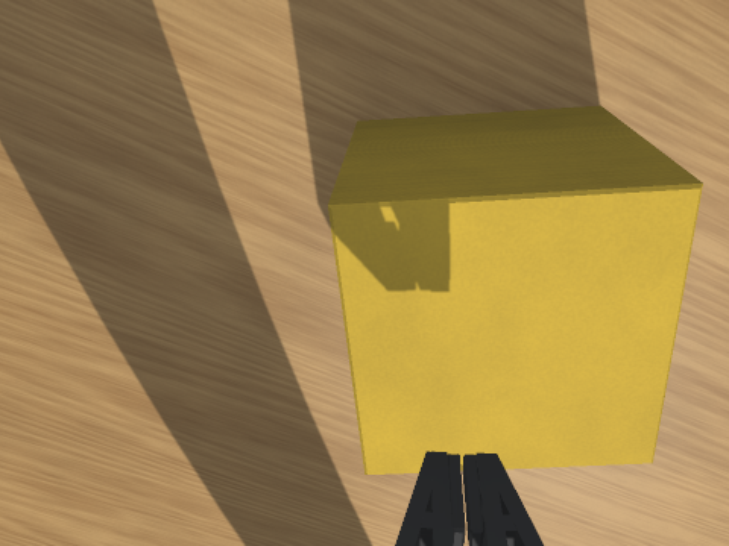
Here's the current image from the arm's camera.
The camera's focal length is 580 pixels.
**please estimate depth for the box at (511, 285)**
12.3 centimetres

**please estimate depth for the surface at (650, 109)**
17.3 centimetres

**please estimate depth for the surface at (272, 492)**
26.2 centimetres

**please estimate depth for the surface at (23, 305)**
22.3 centimetres

